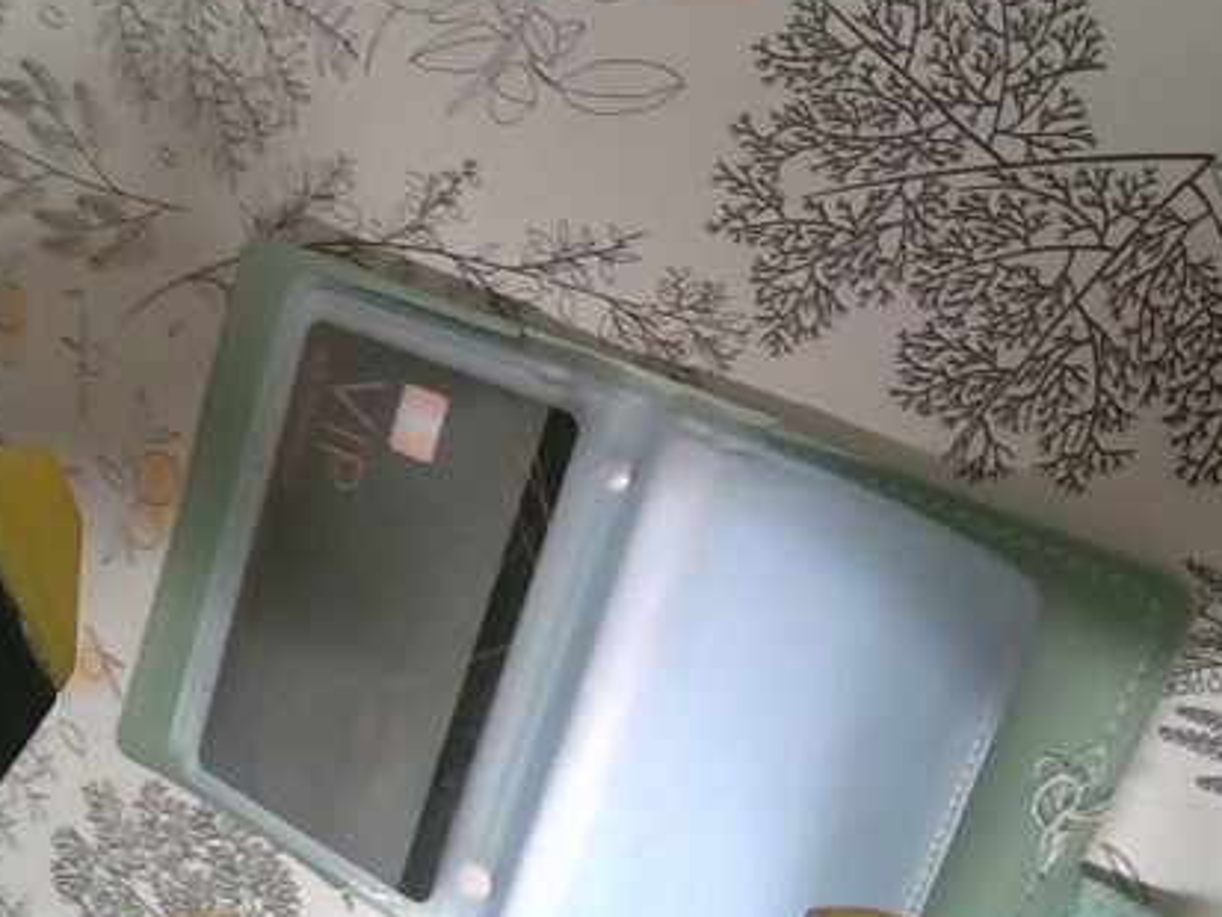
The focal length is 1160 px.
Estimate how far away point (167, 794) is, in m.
0.23
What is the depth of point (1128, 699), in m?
0.15
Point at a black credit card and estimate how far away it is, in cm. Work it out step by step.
Pixel: (418, 474)
Endpoints: (299, 829), (447, 370)
Size in pixels = sqrt((447 - 299)^2 + (829 - 370)^2) = 482 px
Physical size: about 8.5 cm
Depth = focal length * physical size / size in pixels = 1160 * 8.5 / 482 = 20.5 cm
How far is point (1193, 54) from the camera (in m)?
0.14
